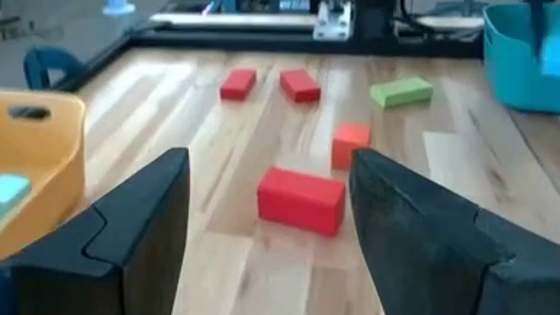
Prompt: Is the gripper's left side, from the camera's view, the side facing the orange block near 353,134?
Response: no

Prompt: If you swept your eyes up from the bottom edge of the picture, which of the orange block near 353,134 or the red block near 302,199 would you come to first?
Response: the red block

